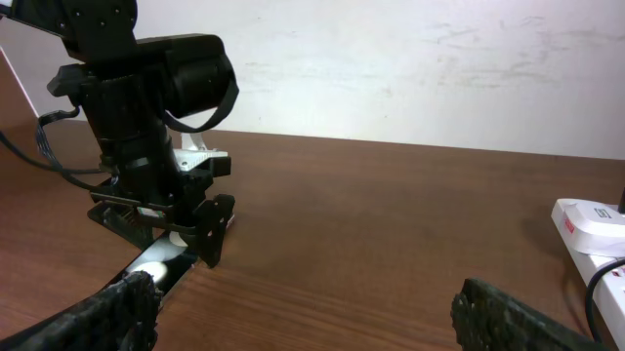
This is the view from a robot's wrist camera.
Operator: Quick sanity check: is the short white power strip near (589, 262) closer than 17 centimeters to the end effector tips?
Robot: Nope
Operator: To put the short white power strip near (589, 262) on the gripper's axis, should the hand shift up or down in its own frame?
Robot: Down
